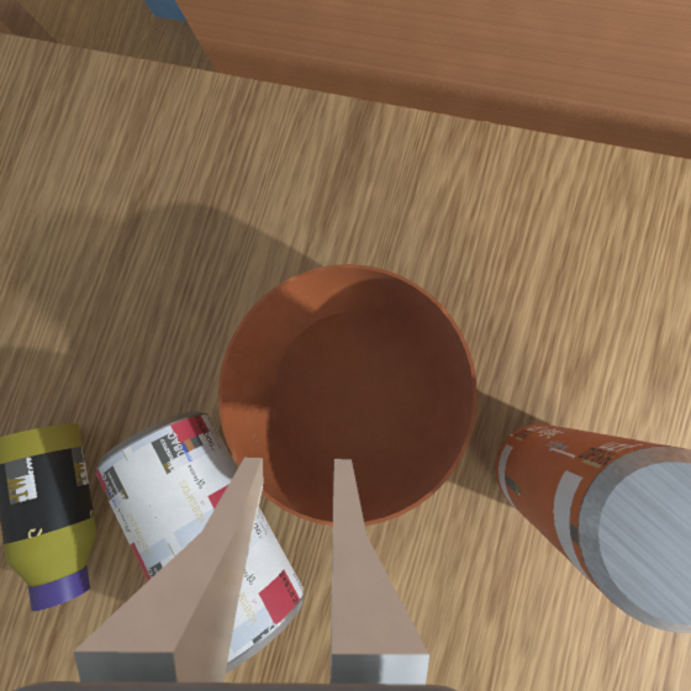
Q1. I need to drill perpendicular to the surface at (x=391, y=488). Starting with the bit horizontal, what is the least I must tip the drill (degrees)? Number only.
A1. 21

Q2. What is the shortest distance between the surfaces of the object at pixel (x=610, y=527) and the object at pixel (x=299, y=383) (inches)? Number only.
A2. 1.0

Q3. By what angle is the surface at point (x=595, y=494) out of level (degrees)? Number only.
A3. 46

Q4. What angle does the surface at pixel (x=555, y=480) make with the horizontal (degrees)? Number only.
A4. 90

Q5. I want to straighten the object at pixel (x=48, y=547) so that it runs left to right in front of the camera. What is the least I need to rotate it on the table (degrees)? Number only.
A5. 75

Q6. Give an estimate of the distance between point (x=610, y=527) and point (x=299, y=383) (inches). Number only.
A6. 7.2

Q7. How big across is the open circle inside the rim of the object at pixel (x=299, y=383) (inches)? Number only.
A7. 5.0

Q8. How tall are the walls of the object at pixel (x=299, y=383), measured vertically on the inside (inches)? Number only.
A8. 2.0

